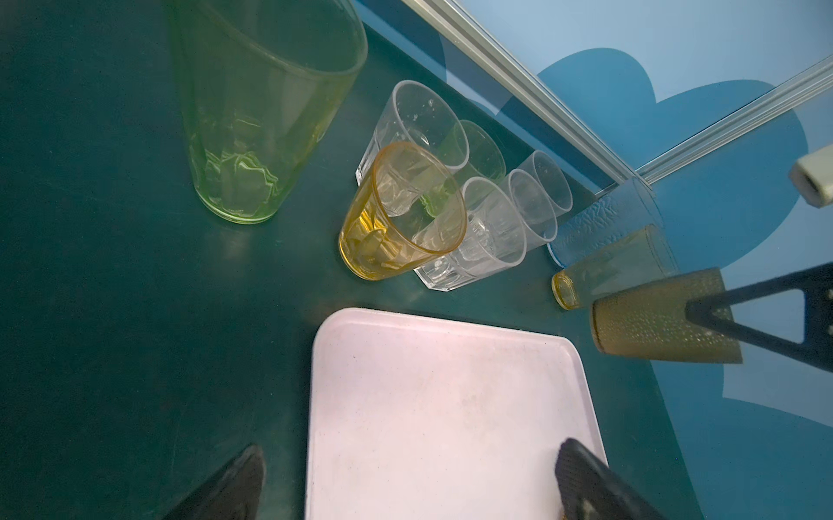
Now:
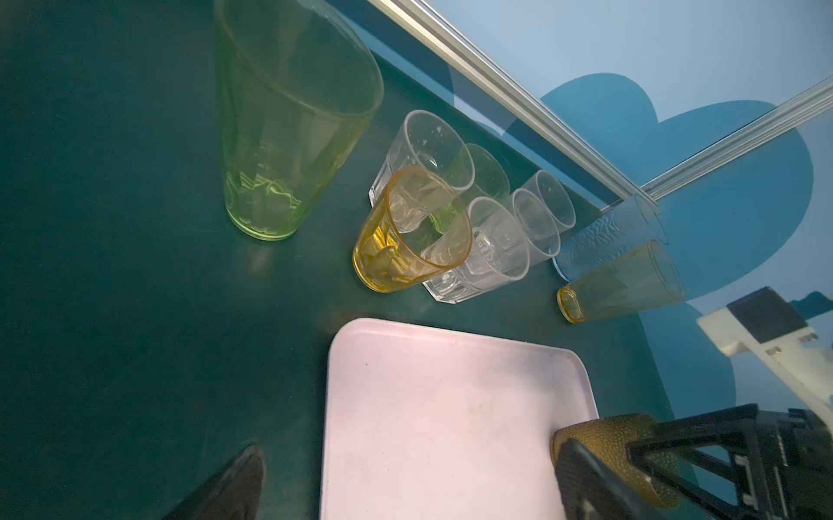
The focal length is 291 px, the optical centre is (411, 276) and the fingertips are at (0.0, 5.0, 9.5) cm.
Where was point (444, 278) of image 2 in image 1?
[437, 265]
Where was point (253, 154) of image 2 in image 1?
[217, 121]
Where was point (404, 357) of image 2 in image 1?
[394, 349]
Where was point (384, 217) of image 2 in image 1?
[371, 197]
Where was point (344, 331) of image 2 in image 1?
[330, 322]
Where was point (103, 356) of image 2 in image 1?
[53, 353]
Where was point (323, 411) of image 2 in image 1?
[307, 409]
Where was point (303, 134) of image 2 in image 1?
[275, 97]
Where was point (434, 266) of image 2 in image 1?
[426, 252]
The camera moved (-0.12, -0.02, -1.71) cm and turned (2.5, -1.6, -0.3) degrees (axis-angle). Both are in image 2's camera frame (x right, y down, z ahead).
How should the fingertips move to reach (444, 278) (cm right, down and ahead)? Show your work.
Match in image 1: (437, 265)
Lens distortion: small
Without the rotation = (437, 265) rotated by (-2.5, 1.6, 0.3) degrees = (445, 278)
Disparity in x = 445 - 444 = 1 px, too small to triangulate
Depth by eye ≈ 29.4 cm
Right of the camera = (x - centre x) · depth / focal length = (444 - 411) · 29.4 / 291 = 3.3 cm
Down from the camera = (y - centre y) · depth / focal length = (278 - 276) · 29.4 / 291 = 0.2 cm
Offset = (right, down, depth) - fingertips = (3.3, 0.2, 29.4) - (0.0, 5.0, 9.5) = (3.3, -4.8, 19.9) cm
Would closing now pinch that exact spot? no
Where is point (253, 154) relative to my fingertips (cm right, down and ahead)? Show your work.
Match in image 1: (217, 121)
Lens distortion: small
Without the rotation = (217, 121) rotated by (-2.5, 1.6, 0.3) degrees = (233, 139)
Disparity in x = 233 - 253 = -20 px
Pixels from centre = 233 - 411 = -178 px
Depth = (focal length · move right - pixels from centre · move ahead) / disparity = (291 · (-0.12) - (-178) · (-1.71)) / (-20) = (-34.92 - 304.38) / (-20) = -339.3 / (-20) = 17.0 cm
Right of the camera ≈ -9.3 cm
Down from the camera ≈ -6.7 cm
Offset = (right, down, depth) - fingertips = (-9.3, -6.7, 17.0) - (0.0, 5.0, 9.5) = (-9.3, -11.7, 7.5) cm
Would closing now pinch that exact spot? no
